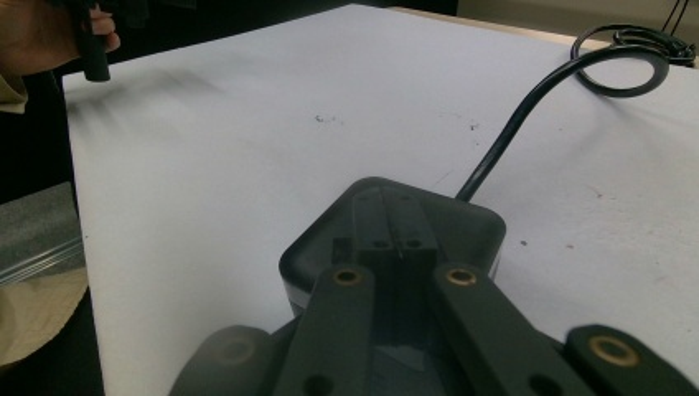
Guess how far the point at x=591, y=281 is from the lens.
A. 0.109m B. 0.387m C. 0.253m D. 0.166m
D

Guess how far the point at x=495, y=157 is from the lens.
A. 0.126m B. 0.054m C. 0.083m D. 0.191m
D

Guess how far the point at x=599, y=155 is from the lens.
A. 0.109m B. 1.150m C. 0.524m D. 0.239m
D

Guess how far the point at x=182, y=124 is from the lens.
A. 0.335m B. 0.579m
A

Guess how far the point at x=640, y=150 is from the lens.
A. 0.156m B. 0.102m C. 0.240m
C

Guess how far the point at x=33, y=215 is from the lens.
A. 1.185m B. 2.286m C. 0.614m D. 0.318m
A

